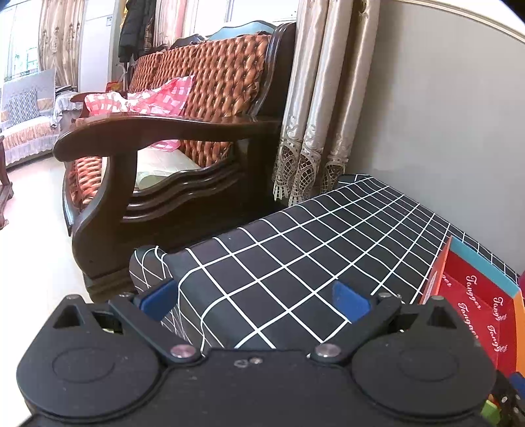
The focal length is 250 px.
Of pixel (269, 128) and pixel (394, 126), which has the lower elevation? Pixel (269, 128).
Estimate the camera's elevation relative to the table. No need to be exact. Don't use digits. Nineteen centimetres.
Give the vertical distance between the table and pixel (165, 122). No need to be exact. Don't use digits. Nine centimetres.
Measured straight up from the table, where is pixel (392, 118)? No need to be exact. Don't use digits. Seventeen centimetres.
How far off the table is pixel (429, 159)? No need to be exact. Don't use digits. Eleven centimetres.
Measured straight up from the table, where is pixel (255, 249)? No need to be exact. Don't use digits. Zero centimetres.
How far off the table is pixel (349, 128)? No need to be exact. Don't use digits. Eleven centimetres.
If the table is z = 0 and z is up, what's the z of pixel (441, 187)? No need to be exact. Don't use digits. Six centimetres.
